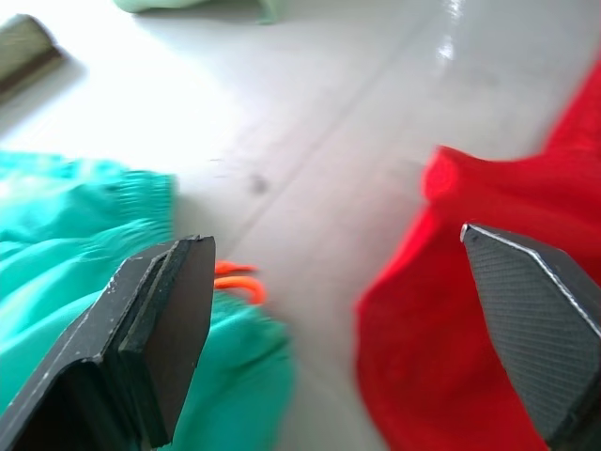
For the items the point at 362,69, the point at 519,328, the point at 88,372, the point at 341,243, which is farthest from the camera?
the point at 362,69

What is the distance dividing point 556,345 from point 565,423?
1.3cm

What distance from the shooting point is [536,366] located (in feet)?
0.23

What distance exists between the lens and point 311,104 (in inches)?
9.32

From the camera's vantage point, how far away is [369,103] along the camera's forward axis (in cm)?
22.8

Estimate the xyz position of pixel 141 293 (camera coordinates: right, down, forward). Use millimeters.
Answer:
(-28, 12, 65)

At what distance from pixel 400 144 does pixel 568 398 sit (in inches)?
6.34

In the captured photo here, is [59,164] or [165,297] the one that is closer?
[165,297]

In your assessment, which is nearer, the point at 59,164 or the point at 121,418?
the point at 121,418

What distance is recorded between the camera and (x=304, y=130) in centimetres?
22.6

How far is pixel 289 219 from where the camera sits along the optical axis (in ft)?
0.63

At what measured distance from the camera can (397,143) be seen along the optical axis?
20.5cm

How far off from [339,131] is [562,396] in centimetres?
18.0

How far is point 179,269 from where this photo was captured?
0.07m

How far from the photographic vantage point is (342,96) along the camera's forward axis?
236mm

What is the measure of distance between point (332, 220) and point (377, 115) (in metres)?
0.08

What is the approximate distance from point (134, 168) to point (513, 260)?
19.2cm

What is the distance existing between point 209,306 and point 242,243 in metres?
0.10

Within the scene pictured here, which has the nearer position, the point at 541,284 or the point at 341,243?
the point at 541,284

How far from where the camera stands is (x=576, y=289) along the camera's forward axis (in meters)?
0.06

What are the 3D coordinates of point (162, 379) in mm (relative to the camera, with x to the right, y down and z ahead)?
(-24, 26, 63)

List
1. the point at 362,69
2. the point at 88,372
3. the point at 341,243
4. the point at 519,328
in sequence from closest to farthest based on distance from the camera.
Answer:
the point at 88,372
the point at 519,328
the point at 341,243
the point at 362,69

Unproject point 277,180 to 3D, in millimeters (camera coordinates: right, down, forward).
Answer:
(-13, -24, 207)
